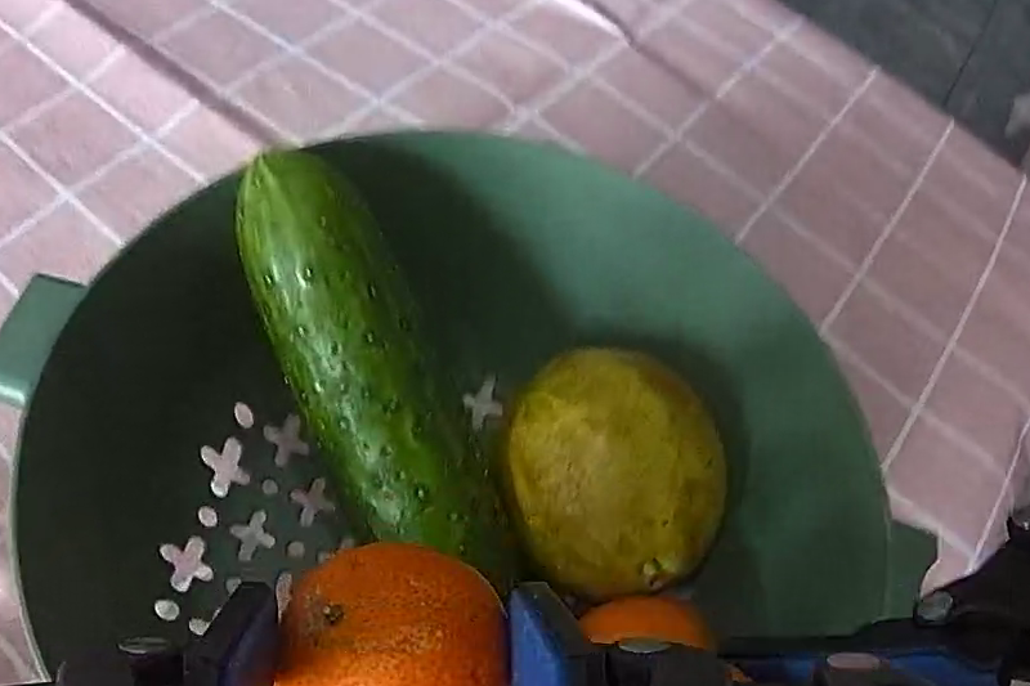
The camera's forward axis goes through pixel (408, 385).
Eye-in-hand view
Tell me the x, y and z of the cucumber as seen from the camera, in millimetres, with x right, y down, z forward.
(-11, -5, 221)

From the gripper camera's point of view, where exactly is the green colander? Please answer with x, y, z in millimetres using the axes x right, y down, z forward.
(68, -37, 252)

